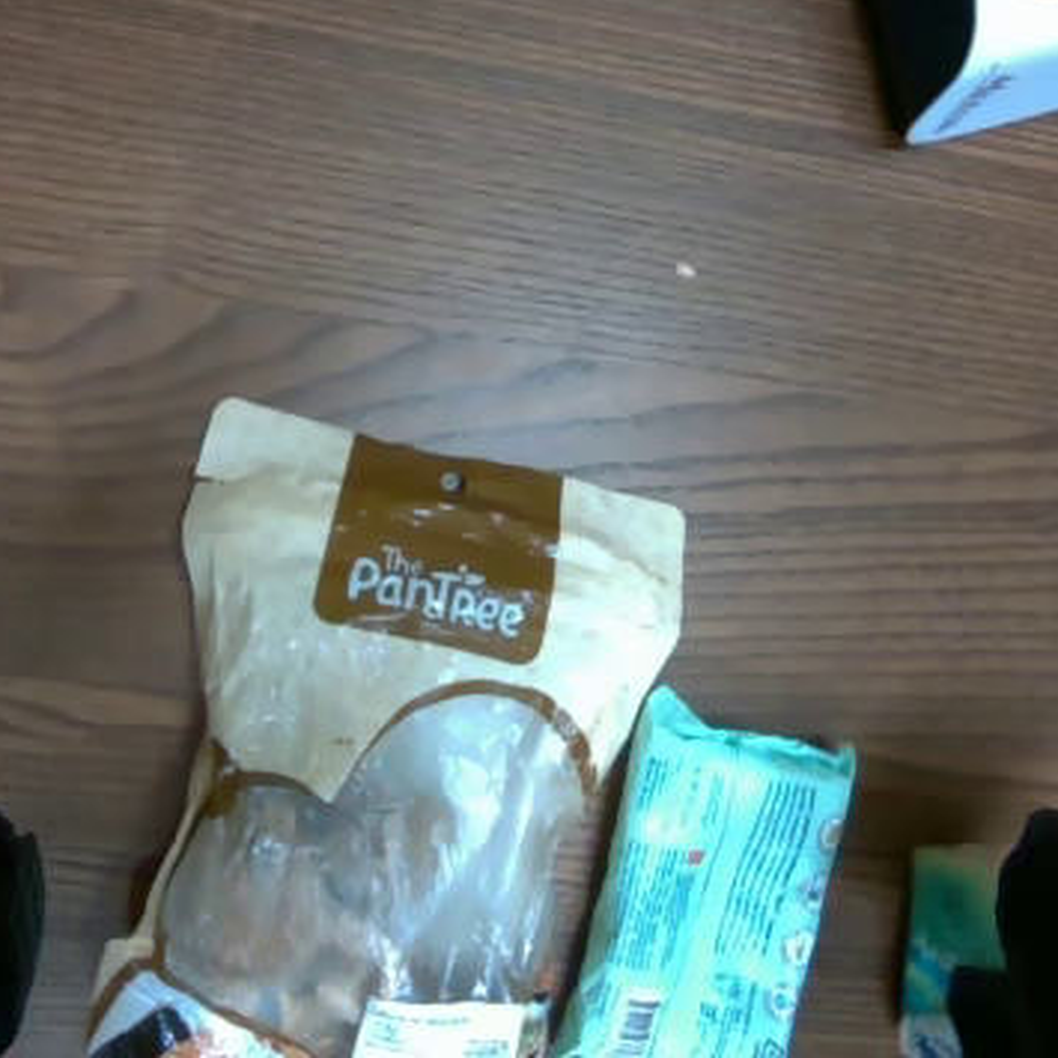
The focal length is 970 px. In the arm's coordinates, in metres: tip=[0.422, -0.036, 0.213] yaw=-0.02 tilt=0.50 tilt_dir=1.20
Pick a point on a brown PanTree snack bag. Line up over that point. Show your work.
Brown PanTree snack bag: pixel (442, 594)
Going straight down, the gripper lands at: (365, 647)
Gap right in the image ≈ 0.023 m
Gap up in the image ≈ 0.014 m
Image right, in the arm's axes = (cos(yaw), sin(yaw)) = (cos(-0.02), sin(-0.02)) = (1.000, -0.020)
Image up, in the arm's axes = (-sin(yaw), cos(yaw)) = (0.020, 1.000)
Move = gap right × image right + gap up × image up = 0.023 × (1.000, -0.020) + 0.014 × (0.020, 1.000) = (0.023, 0.014) m
Goal = tip + move = (0.422, -0.036) + (0.023, 0.014) = (0.445, -0.022) m
Length of the move = √(0.023² + 0.014²) = 0.027 m
Lined up before moving (within 0.02 m)? 0.027 ≥ 0.02, so no
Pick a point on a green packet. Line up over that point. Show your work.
Green packet: pixel (707, 913)
Going straight down, the gripper lands at: (365, 647)
Gap right in the image ≈ 0.110 m
Gap up in the image ≈ -0.088 m
Image right, in the arm's axes = (cos(yaw), sin(yaw)) = (cos(-0.02), sin(-0.02)) = (1.000, -0.020)
Image up, in the arm's axes = (-sin(yaw), cos(yaw)) = (0.020, 1.000)
Move = gap right × image right + gap up × image up = 0.110 × (1.000, -0.020) + (-0.088) × (0.020, 1.000) = (0.108, -0.090) m
Goal = tip + move = (0.422, -0.036) + (0.108, -0.090) = (0.530, -0.126) m
Length of the move = √(0.108² + (-0.090)²) = 0.141 m
Lined up before moving (within 0.02 m)? 0.141 ≥ 0.02, so no
